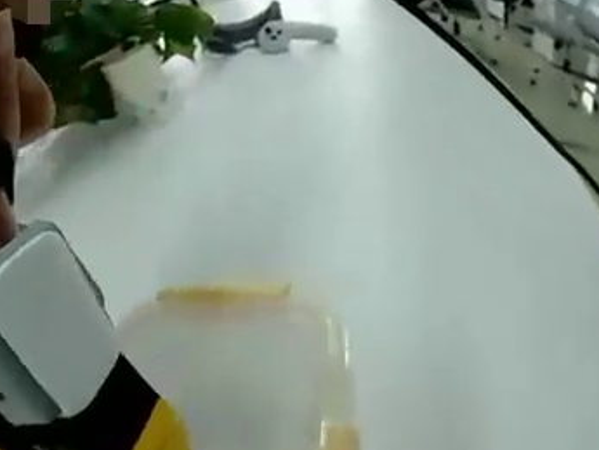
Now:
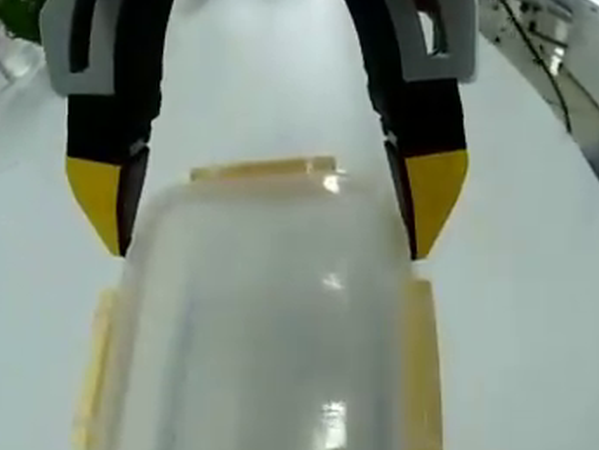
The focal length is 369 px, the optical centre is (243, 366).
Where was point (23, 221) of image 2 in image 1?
out of view
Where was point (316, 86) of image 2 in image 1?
[330, 285]
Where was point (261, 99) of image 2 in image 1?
[252, 312]
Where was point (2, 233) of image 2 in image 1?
out of view
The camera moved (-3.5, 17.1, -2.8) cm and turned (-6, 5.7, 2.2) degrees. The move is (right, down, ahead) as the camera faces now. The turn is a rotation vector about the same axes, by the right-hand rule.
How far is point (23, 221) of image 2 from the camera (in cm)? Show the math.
Same point in image 1: out of view, so can't triangulate
Estimated depth: about 27.5 cm
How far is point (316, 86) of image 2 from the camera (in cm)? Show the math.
Same point in image 1: (330, 285)
Lens distortion: too large to triangulate
Estimated depth: about 25.0 cm
